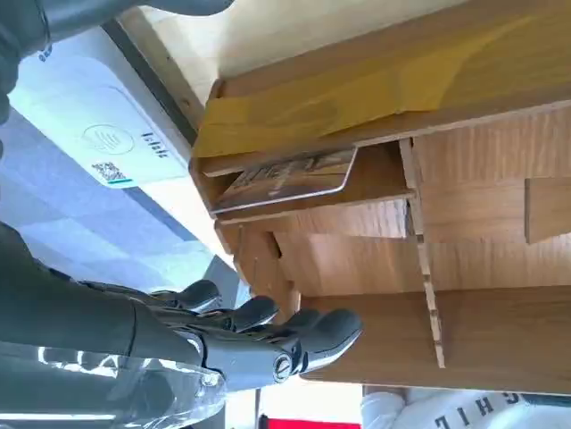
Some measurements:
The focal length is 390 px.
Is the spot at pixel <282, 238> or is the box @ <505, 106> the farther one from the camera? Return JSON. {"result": "spot at pixel <282, 238>"}
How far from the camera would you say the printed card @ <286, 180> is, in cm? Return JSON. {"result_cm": 15.2}
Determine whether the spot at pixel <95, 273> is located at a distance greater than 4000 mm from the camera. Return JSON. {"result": false}
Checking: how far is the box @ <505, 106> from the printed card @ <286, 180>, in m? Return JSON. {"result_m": 0.083}
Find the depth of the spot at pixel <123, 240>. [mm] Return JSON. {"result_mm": 2161}
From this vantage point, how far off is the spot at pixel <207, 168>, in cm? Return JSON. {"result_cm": 18.9}
